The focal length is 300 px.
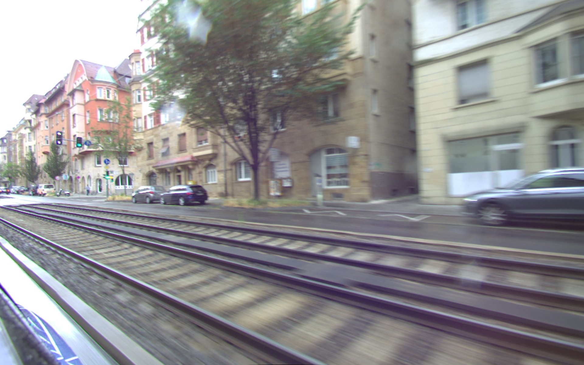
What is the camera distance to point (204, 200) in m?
21.5

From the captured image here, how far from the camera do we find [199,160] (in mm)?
27197

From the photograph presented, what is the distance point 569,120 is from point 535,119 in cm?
100

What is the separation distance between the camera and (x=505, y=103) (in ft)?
41.8

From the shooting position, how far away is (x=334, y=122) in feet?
49.4

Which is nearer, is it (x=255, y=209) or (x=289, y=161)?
(x=255, y=209)

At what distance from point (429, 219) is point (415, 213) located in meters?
1.40

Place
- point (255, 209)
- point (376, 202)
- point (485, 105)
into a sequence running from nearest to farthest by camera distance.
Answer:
1. point (485, 105)
2. point (255, 209)
3. point (376, 202)

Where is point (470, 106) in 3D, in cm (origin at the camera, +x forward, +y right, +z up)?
(1356, 816, 324)

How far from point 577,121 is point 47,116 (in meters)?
83.6

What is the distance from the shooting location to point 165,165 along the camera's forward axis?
102 ft

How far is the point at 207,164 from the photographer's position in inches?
1055

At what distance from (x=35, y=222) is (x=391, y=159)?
20082 mm

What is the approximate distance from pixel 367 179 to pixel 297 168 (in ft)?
16.2

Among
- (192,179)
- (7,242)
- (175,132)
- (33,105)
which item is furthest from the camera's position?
(33,105)

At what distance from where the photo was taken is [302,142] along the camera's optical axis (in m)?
19.8

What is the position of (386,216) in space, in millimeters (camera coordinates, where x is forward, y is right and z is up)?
(12438, 4059, -1388)

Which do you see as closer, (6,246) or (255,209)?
(6,246)

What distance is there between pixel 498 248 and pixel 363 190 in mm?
8321

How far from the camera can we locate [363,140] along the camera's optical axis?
17.0 meters

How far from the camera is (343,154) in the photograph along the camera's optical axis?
18.1 m

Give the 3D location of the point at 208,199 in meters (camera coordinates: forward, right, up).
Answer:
(21.57, -5.64, -1.28)

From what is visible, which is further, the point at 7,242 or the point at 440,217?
the point at 440,217
